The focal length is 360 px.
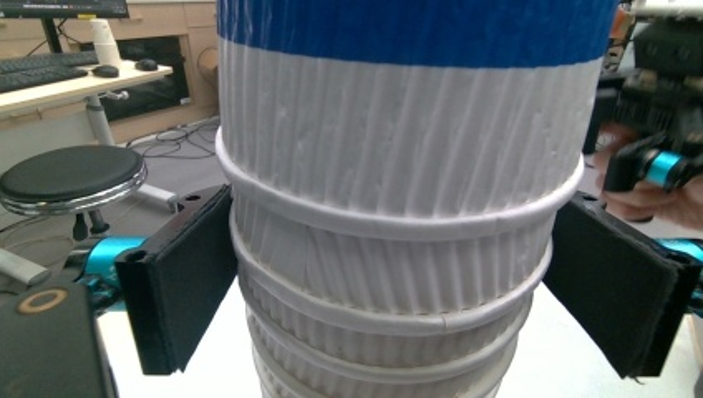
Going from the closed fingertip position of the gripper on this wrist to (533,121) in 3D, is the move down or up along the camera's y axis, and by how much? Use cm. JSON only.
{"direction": "up", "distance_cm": 1.7}

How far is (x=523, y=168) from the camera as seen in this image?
49 millimetres

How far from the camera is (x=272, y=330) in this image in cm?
6.8

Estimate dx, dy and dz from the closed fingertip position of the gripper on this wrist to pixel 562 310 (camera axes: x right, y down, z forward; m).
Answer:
(0.243, 0.127, 0.315)

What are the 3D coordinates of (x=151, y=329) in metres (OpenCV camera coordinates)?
(-0.036, 0.023, 0.064)

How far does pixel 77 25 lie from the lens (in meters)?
1.617

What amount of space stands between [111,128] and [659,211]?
8.894 ft

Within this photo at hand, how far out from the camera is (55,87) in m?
1.177

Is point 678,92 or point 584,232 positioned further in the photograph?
point 678,92

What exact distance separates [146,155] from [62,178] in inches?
57.39

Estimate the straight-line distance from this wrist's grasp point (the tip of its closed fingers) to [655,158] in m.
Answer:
0.162

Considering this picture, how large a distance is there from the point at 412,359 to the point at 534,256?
0.027m

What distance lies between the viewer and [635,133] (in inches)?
9.59

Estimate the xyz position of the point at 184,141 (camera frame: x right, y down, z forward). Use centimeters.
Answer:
(-112.3, -38.5, 241.3)

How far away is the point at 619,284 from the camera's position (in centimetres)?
7.1

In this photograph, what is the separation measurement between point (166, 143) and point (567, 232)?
2661 mm

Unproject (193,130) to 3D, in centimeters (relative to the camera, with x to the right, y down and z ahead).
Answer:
(-114.6, -49.8, 259.2)

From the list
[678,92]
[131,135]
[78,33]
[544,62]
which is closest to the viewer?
[544,62]

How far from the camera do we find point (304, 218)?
5.1 cm

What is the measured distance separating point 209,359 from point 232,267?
0.324m

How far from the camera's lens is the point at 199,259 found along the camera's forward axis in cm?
7.5

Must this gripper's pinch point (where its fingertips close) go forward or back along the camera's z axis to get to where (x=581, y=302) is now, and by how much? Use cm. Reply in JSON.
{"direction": "back", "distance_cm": 3.3}

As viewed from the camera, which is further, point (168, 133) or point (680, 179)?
point (168, 133)

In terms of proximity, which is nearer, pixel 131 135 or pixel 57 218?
pixel 57 218

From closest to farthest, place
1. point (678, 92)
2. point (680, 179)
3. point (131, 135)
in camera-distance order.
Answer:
point (680, 179) → point (678, 92) → point (131, 135)

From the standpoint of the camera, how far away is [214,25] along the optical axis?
8.349 feet
